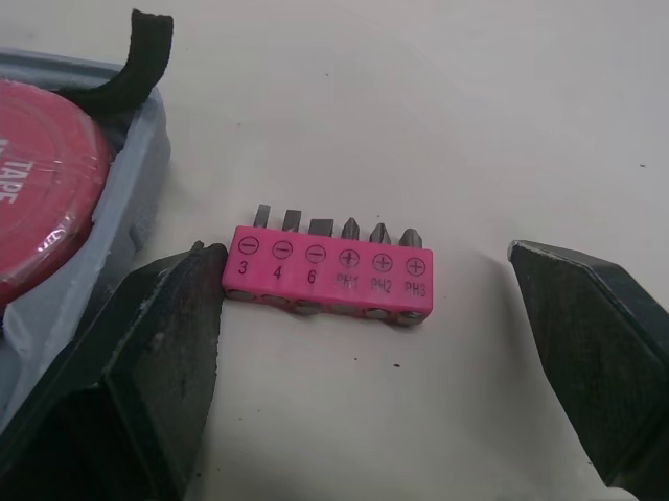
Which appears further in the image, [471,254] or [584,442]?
[471,254]

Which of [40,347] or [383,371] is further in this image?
[383,371]

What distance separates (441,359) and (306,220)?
0.05 m

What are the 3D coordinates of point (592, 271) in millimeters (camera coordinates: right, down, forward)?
(44, 3, 68)

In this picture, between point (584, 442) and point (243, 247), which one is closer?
point (584, 442)

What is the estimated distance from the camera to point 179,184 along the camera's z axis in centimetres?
10.9

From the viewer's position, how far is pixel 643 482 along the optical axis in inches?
2.38

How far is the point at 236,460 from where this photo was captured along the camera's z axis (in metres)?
0.08

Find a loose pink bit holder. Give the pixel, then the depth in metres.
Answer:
(332, 278), 0.092 metres

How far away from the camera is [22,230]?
0.08m

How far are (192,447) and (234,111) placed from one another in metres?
0.10

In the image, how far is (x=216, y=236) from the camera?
10.2cm

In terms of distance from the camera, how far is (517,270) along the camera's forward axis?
98 mm

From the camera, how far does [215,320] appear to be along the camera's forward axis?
0.302 feet

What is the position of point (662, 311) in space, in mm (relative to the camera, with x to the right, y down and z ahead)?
(50, 9, 61)

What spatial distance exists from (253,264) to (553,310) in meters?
0.06

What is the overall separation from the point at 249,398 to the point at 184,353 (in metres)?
0.02

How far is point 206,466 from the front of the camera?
79 mm
